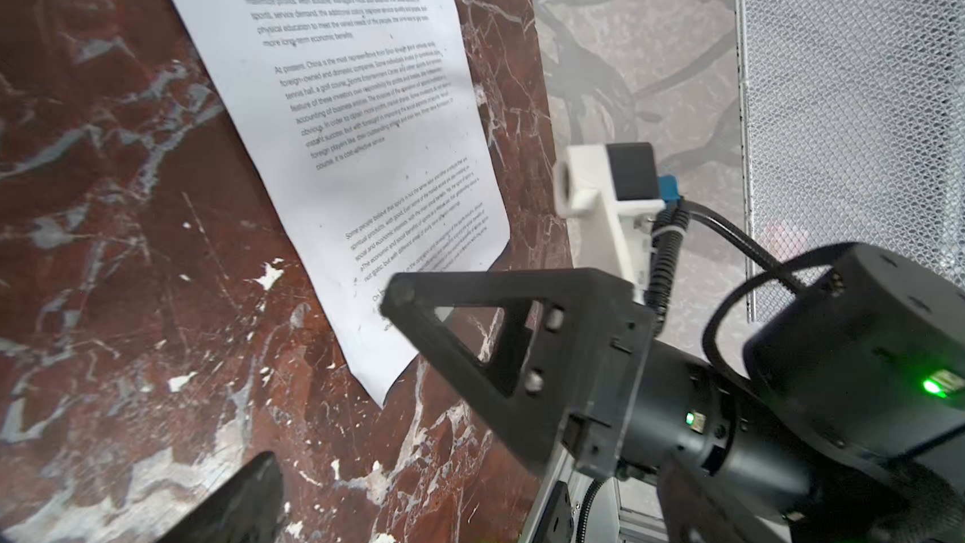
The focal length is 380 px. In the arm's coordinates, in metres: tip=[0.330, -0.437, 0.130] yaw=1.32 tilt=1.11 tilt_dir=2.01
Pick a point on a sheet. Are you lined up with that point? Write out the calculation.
Sheet: at (313, 0)
Spot straight below the gripper: (224, 411)
Error right in the picture ≈ 0.023 m
Error up in the picture ≈ 0.187 m
Picture right, in the arm's axes = (cos(yaw), sin(yaw)) = (cos(1.32), sin(1.32)) = (0.248, 0.969)
Picture up, in the arm's axes = (-sin(yaw), cos(yaw)) = (-0.969, 0.248)
Move = error right · picture right + error up · picture up = 0.023 · (0.248, 0.969) + 0.187 · (-0.969, 0.248) = (-0.175, 0.069) m
Target = tip + move = (0.330, -0.437) + (-0.175, 0.069) = (0.155, -0.368) m
Length of the move = √((-0.175)² + 0.069²) = 0.188 m
Lined up (within 0.02 m)? 0.188 ≥ 0.02, so no
